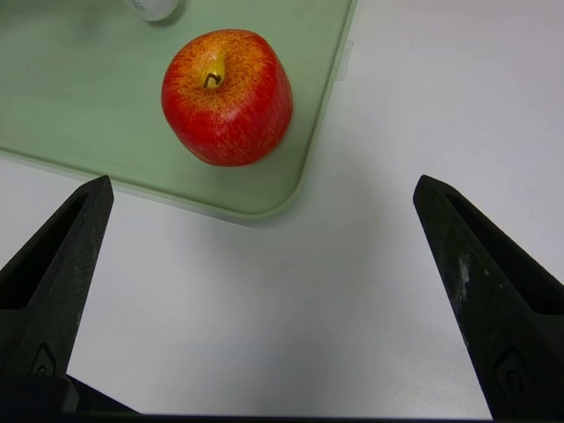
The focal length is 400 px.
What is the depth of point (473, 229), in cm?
8.9
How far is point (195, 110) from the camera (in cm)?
21.5
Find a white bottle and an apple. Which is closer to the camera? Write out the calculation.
White bottle: at (155, 2), depth ≈ 28.7 cm
Apple: at (226, 83), depth ≈ 21.6 cm
Comparison: 21.6 < 28.7
Closer to the camera: apple
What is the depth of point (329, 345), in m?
0.234
